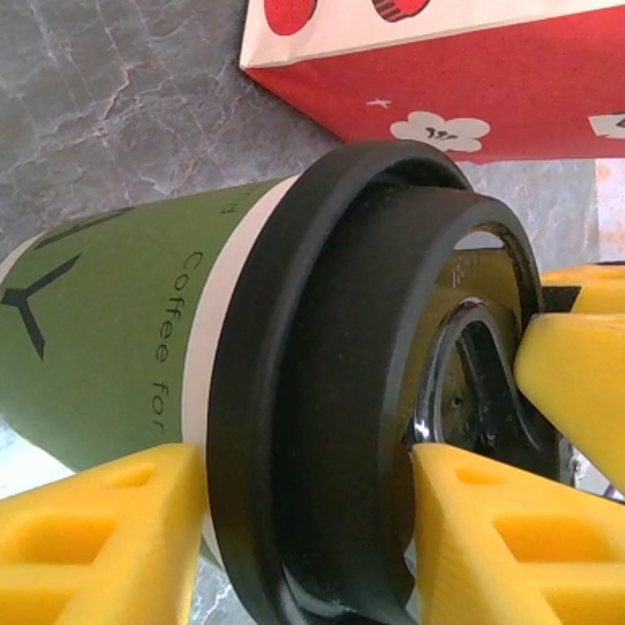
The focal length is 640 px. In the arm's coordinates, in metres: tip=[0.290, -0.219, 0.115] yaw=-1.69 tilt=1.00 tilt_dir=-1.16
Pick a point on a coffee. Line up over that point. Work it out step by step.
Coffee: pixel (131, 334)
Spot straight below the gripper: (26, 395)
Error right in the image ≈ -0.008 m (as if seen from straight overhead; perspective puts the point's pixel right of the landing spot)
Error up in the image ≈ 0.019 m
Image right, in the arm's axes = (cos(yaw), sin(yaw)) = (cos(-1.69), sin(-1.69)) = (-0.119, -0.993)
Image up, in the arm's axes = (-sin(yaw), cos(yaw)) = (0.993, -0.119)
Move = error right × image right + error up × image up = -0.008 × (-0.119, -0.993) + 0.019 × (0.993, -0.119) = (0.020, 0.006) m
New position = tip + move = (0.290, -0.219) + (0.020, 0.006) = (0.310, -0.213) m
Length of the move = √(0.020² + 0.006²) = 0.021 m
Lined up before the move (within 0.02 m)? 0.021 ≥ 0.02, so no
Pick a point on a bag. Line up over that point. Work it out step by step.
Bag: pixel (559, 59)
Spot straight below the gripper: (26, 395)
Error right in the image ≈ 0.118 m
Error up in the image ≈ 0.084 m
Image right, in the arm's axes = (cos(yaw), sin(yaw)) = (cos(-1.69), sin(-1.69)) = (-0.119, -0.993)
Image up, in the arm's axes = (-sin(yaw), cos(yaw)) = (0.993, -0.119)
Move = error right × image right + error up × image up = 0.118 × (-0.119, -0.993) + 0.084 × (0.993, -0.119) = (0.069, -0.127) m
New position = tip + move = (0.290, -0.219) + (0.069, -0.127) = (0.359, -0.346) m
Length of the move = √(0.069² + (-0.127)²) = 0.145 m
Lined up before the move (within 0.02 m)? 0.145 ≥ 0.02, so no
